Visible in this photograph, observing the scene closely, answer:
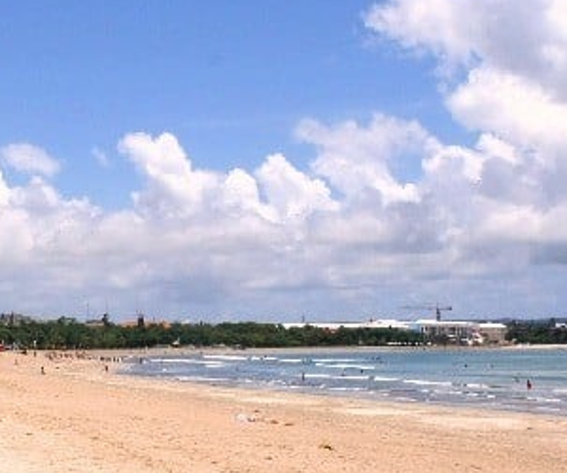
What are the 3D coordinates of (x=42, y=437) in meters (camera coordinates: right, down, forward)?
(-3.89, 3.25, 18.79)

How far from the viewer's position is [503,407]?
42.8m

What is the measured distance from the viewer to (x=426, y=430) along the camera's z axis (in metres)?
29.8

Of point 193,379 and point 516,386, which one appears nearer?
point 516,386

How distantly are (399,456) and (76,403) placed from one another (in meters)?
17.5

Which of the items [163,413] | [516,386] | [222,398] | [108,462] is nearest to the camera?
[108,462]

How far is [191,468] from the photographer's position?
50.0ft

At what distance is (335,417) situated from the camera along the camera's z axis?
34.8 metres

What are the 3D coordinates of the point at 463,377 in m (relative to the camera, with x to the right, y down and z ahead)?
(11.73, 9.21, 78.21)

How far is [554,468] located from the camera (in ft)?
65.0

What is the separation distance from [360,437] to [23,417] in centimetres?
717

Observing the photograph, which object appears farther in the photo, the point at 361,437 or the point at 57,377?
the point at 57,377

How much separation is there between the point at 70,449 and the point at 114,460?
162cm

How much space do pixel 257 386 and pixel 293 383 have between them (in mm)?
7345

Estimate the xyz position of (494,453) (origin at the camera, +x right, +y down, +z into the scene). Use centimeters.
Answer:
(396, 409, 2264)

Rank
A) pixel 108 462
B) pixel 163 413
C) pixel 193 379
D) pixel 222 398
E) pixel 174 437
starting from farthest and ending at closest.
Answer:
pixel 193 379, pixel 222 398, pixel 163 413, pixel 174 437, pixel 108 462

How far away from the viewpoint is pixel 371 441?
24204 mm

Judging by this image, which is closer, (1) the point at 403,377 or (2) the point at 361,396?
(2) the point at 361,396

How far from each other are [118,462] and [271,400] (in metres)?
31.9

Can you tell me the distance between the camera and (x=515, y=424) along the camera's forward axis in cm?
3322

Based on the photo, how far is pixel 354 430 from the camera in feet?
93.3

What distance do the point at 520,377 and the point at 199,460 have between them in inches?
2534

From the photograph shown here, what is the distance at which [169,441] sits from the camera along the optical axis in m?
19.7
